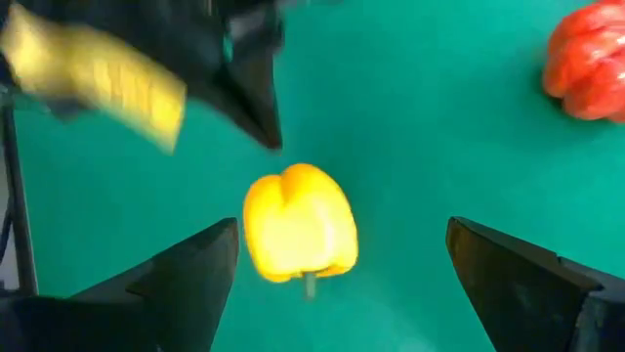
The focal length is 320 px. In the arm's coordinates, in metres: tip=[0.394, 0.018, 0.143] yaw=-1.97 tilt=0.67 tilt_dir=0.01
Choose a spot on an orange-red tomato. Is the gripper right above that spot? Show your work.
Orange-red tomato: pixel (584, 68)
Spot straight below the gripper: (388, 246)
Error right in the image ≈ 0.129 m
Error up in the image ≈ 0.103 m
Image right, in the arm's axes = (cos(yaw), sin(yaw)) = (cos(-1.97), sin(-1.97)) = (-0.389, -0.921)
Image up, in the arm's axes = (-sin(yaw), cos(yaw)) = (0.921, -0.389)
Move = error right × image right + error up × image up = 0.129 × (-0.389, -0.921) + 0.103 × (0.921, -0.389) = (0.045, -0.159) m
Goal = tip + move = (0.394, 0.018) + (0.045, -0.159) = (0.439, -0.141) m
Distance to move = √(0.045² + (-0.159)²) = 0.165 m
Lined up (within 0.02 m)? 0.165 ≥ 0.02, so no
